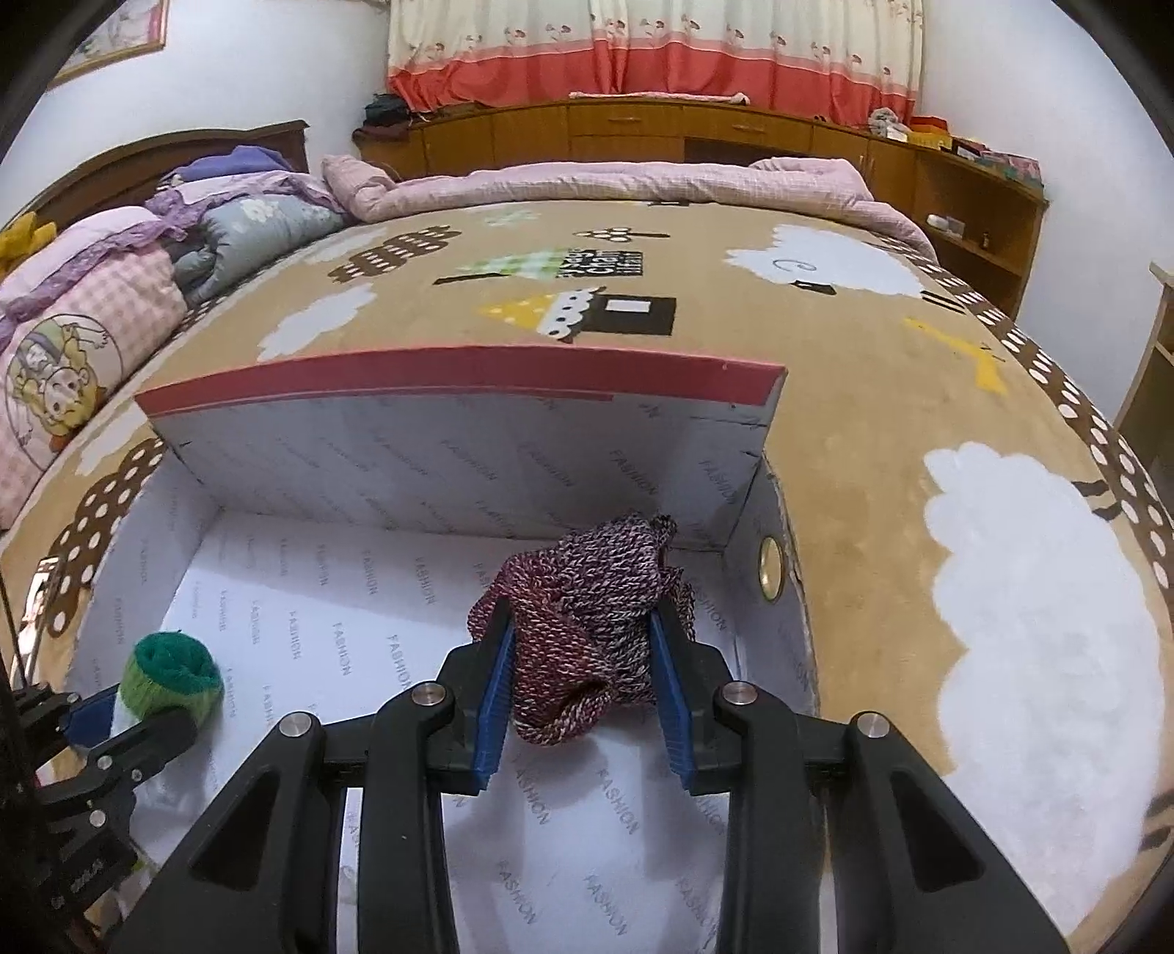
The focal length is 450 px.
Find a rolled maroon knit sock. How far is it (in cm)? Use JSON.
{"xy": [588, 617], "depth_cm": 10.7}
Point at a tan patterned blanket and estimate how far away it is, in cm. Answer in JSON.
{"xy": [881, 412], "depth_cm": 23.9}
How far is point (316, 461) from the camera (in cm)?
15.6
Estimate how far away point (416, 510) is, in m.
0.174
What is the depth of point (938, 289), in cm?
43.3
